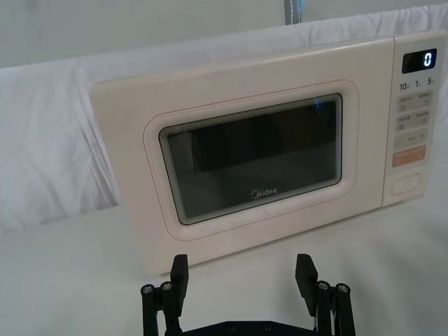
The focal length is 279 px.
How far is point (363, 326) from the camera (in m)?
0.269
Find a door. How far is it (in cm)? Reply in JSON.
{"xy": [252, 161], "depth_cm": 33.5}
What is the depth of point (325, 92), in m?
0.325
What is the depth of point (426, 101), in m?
0.369
